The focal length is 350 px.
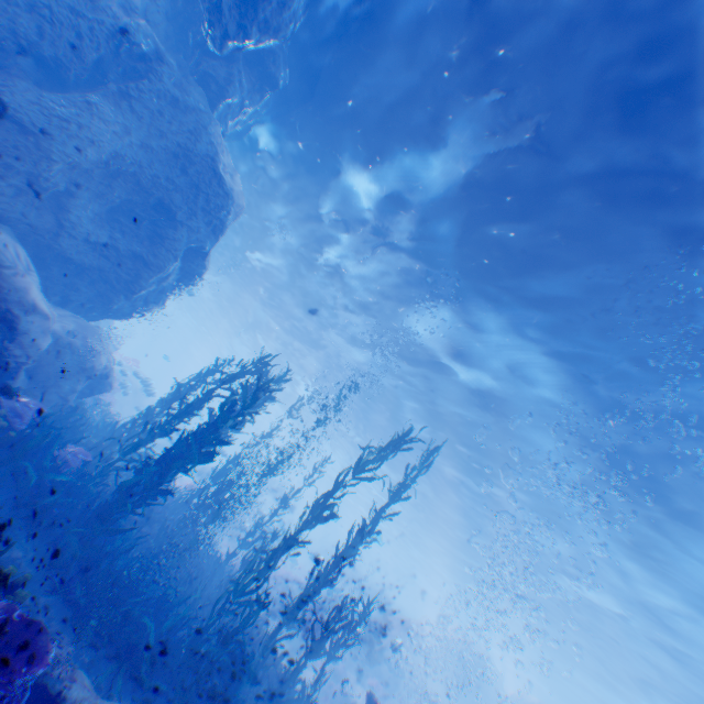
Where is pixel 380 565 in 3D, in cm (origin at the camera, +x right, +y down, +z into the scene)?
(569, 4342, 7144)

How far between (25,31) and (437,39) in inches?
374

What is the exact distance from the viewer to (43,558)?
22.5 feet

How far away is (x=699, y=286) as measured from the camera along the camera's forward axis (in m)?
7.55

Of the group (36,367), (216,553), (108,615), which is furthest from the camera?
(216,553)

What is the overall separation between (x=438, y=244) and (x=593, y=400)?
23.2 feet

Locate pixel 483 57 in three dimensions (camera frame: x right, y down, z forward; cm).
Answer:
(290, -650, 778)

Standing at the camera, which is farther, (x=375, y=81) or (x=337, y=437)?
(x=337, y=437)

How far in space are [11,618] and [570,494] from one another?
17.3 metres

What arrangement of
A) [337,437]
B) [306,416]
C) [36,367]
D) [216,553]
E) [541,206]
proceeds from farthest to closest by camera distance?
1. [306,416]
2. [337,437]
3. [216,553]
4. [36,367]
5. [541,206]

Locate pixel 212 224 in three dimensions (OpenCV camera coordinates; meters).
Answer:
(-4.89, -4.46, 12.36)

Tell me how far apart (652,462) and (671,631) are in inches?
443

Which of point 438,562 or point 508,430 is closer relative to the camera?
point 508,430

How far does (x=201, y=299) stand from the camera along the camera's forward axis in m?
40.2

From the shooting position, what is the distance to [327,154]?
12844 mm

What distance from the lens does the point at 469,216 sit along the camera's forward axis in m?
10.3

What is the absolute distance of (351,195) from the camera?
1323cm

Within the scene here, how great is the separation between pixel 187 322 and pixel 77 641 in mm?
55826

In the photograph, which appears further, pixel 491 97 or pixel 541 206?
pixel 541 206

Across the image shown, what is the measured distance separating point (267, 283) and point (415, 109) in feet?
53.4

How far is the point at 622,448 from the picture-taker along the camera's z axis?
11539mm

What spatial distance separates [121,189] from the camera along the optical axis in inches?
408

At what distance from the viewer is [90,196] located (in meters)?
9.91
